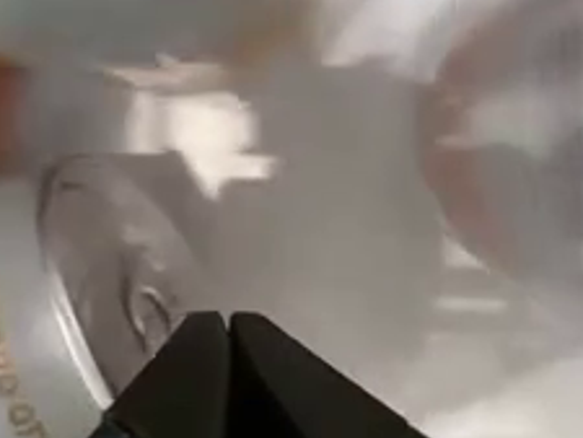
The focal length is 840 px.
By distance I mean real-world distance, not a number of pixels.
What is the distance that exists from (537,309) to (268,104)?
0.06 m

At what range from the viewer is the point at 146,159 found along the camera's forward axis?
6.51 inches

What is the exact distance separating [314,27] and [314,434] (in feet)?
0.34

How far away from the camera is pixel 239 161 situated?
0.545ft

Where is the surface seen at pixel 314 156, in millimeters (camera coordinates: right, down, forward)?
(4, -12, 166)

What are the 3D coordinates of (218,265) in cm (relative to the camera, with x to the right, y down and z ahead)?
(-1.5, 0.9, 16.8)

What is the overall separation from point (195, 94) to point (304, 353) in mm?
84

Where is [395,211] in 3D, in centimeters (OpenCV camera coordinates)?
(1.9, -0.2, 16.7)

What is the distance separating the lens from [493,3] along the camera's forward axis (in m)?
0.16

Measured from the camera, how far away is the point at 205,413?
0.08 m

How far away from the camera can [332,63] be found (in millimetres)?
164

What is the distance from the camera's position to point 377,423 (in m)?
0.08

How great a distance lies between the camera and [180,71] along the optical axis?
0.535ft

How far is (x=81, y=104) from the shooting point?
0.16 meters

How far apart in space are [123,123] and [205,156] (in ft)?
0.06

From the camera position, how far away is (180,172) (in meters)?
0.17

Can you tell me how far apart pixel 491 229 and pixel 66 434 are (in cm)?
8.9

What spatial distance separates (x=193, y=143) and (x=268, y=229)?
22 millimetres
